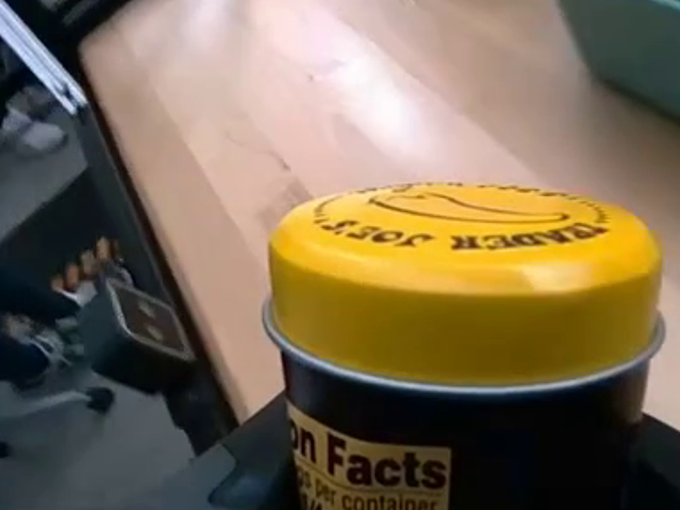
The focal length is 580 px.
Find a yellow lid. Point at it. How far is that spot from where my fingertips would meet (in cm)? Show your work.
Where the fingertips would meet: pixel (441, 392), depth ≈ 10.9 cm
Yellow lid: pixel (464, 279), depth ≈ 5.5 cm
Ahead = object depth − fingertip depth = 5.5 − 10.9 = -5.4 cm
Right of the fingertips ≈ -0.3 cm
Down from the fingertips ≈ -2.0 cm
Total distance = √(ahead² + right² + down²) = √((-5.4)² + (-0.3)² + (-2.0)²) = 5.8 cm
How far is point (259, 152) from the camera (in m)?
0.379
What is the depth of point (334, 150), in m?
0.350
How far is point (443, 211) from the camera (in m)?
0.075
